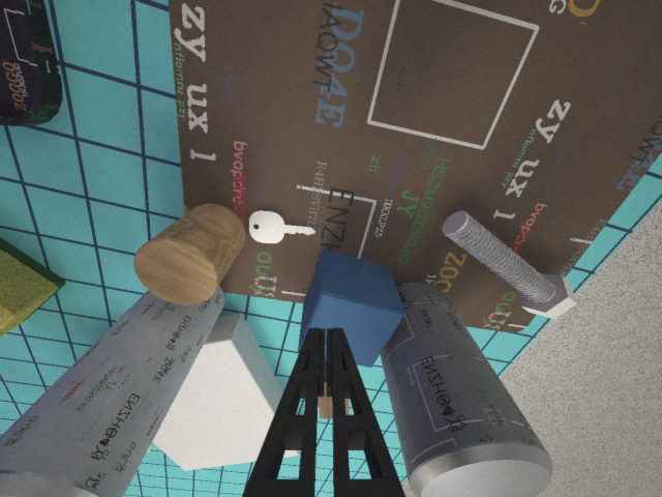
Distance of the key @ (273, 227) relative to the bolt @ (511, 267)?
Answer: about 17.0 centimeters
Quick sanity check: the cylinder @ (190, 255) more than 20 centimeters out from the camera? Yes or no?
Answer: no
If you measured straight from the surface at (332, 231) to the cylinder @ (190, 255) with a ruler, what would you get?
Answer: about 9.4 centimeters
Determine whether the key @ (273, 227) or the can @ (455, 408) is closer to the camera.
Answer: the can
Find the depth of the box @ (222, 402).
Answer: about 23.5 centimeters
